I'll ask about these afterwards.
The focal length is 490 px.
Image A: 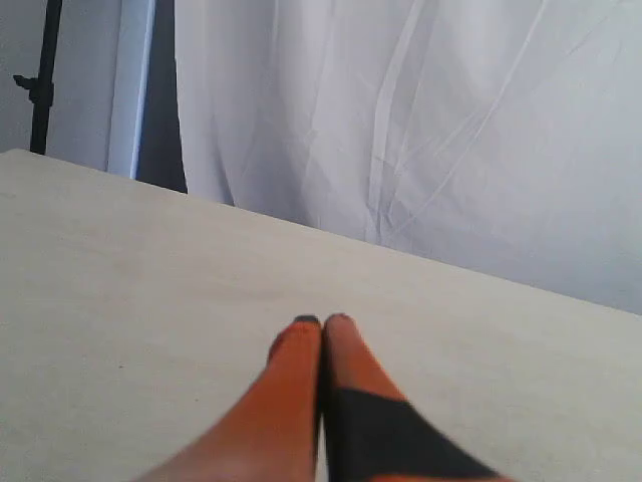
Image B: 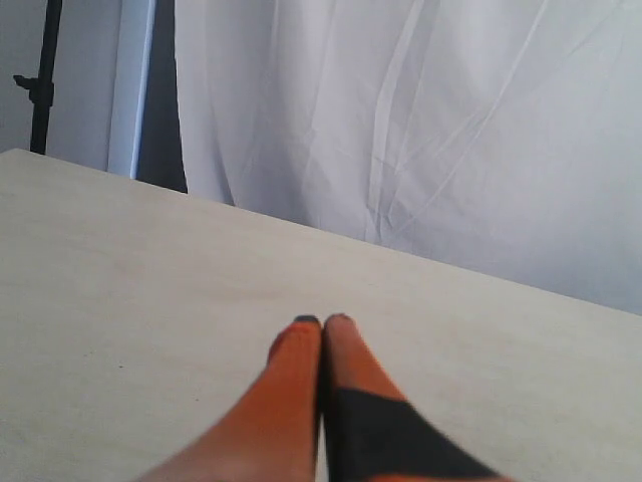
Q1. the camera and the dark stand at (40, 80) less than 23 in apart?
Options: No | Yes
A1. No

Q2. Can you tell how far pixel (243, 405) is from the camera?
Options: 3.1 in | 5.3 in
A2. 3.1 in

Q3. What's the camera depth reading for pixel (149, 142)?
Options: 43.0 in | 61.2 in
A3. 43.0 in

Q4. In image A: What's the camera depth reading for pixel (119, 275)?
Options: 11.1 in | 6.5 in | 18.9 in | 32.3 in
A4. 18.9 in

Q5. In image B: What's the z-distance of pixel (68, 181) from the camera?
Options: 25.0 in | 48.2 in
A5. 25.0 in

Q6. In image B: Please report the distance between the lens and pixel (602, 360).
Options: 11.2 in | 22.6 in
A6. 22.6 in

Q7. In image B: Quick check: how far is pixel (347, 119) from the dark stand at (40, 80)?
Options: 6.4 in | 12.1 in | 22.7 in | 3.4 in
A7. 22.7 in

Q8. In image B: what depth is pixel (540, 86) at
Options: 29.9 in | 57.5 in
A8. 29.9 in

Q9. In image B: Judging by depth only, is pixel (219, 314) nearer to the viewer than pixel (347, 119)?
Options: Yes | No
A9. Yes

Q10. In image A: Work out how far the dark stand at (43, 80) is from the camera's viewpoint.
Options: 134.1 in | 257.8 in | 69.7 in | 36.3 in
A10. 36.3 in

